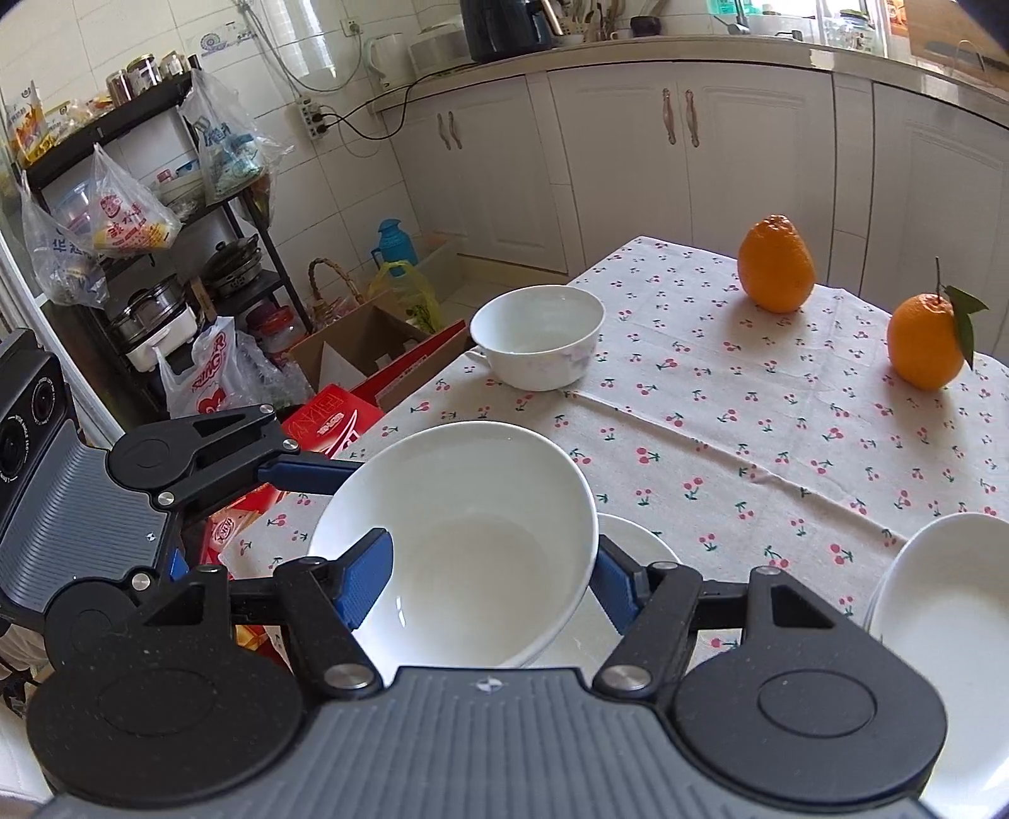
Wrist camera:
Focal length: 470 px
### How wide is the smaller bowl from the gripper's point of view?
About 3.9 inches

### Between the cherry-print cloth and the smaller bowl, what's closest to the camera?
The cherry-print cloth

